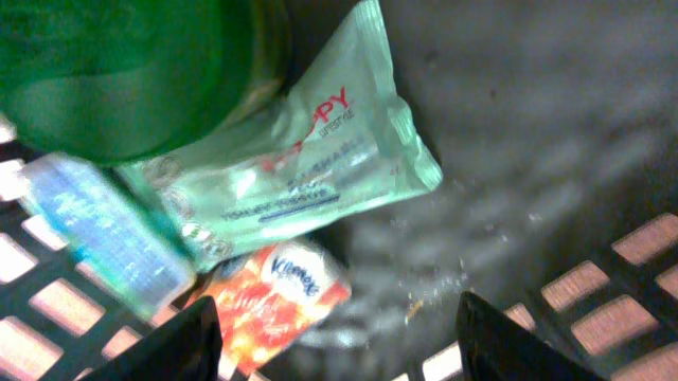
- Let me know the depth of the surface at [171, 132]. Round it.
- 0.08 metres.
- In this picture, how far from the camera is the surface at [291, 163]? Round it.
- 0.13 metres.
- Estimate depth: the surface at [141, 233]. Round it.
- 0.14 metres.
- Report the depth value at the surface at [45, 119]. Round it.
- 0.07 metres.
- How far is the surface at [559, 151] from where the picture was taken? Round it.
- 0.16 metres.
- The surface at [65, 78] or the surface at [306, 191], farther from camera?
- The surface at [306, 191].
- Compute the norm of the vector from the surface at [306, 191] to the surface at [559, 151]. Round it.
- 0.12 metres.
